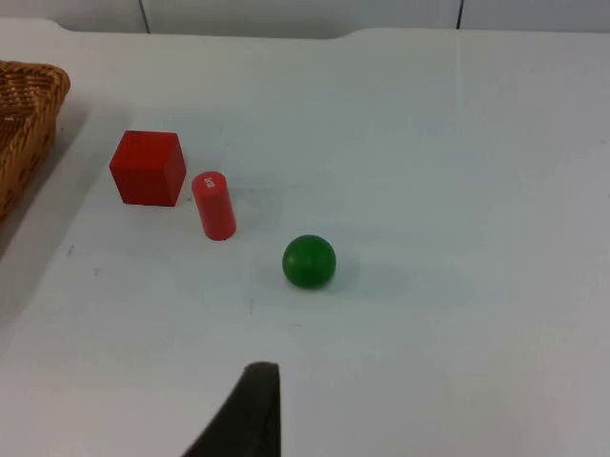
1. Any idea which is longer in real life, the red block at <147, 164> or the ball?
The red block.
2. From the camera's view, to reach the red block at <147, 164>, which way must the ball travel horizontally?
Left.
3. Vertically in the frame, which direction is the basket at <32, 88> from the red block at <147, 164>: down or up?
Up.
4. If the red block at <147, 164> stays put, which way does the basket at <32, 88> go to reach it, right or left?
Right.
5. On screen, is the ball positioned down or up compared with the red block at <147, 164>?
Down.
